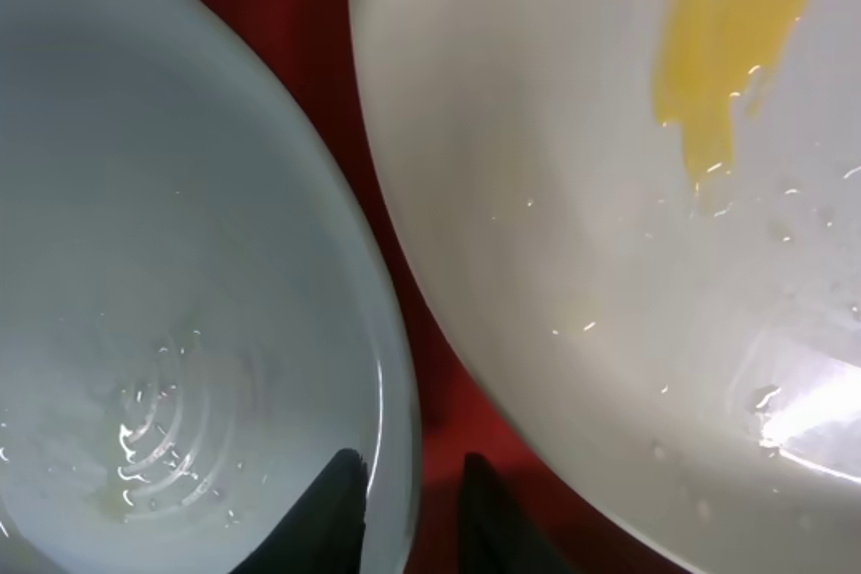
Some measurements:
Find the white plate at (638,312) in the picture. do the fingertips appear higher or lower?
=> Lower
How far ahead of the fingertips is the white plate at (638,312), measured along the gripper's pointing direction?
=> 1.0 cm
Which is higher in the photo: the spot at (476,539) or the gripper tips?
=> The gripper tips
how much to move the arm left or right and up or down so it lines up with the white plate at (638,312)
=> Right 4.1 cm, up 2.9 cm
